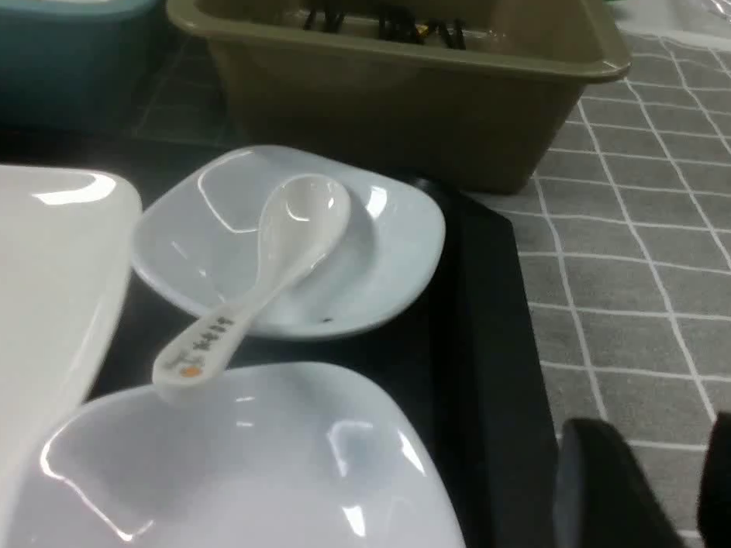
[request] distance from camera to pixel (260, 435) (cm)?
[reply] 24.9 cm
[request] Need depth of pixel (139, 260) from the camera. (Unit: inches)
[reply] 11.6 in
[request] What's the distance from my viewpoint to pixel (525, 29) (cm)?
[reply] 52.2 cm
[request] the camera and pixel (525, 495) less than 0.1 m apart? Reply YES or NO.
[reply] NO
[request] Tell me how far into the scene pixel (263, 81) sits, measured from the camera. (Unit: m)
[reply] 0.353 m
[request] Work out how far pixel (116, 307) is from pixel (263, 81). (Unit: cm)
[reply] 13.6 cm
